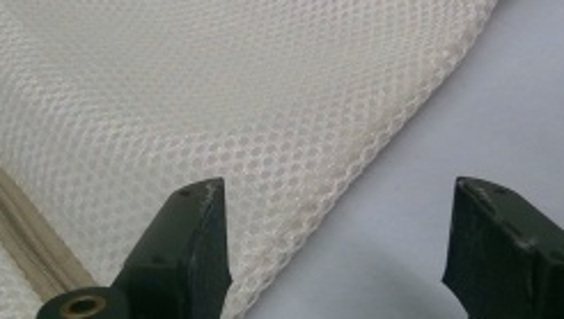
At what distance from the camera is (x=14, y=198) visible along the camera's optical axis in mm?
172

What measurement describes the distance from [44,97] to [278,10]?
0.10 m

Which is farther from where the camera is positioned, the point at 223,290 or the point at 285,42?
the point at 285,42

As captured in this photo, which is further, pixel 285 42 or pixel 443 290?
pixel 285 42

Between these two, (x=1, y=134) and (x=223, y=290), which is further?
(x=1, y=134)

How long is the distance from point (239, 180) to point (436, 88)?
0.07 m

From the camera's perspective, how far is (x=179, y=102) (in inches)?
7.17

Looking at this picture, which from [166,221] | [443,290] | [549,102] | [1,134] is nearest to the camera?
[166,221]

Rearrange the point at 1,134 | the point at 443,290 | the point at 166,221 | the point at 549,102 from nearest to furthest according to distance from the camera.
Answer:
the point at 166,221
the point at 443,290
the point at 549,102
the point at 1,134

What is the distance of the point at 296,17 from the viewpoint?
0.20 meters

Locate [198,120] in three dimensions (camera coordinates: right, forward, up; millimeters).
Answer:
(-28, 174, 13)

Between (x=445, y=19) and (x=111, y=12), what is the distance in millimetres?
137

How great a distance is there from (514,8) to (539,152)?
0.217 ft

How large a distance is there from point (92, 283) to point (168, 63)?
0.09 m

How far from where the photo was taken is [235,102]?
177 mm

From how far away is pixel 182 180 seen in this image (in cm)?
15.6

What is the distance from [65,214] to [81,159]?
0.065 feet

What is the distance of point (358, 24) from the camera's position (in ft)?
0.62

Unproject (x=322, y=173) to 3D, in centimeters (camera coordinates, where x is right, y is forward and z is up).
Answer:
(1.2, 15.1, -0.4)

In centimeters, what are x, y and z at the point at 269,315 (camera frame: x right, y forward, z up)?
(-0.3, 13.1, -4.2)

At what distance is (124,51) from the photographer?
0.21 meters

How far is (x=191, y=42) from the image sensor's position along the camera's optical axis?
20.4cm

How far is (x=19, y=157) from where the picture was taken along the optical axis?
18.1 cm
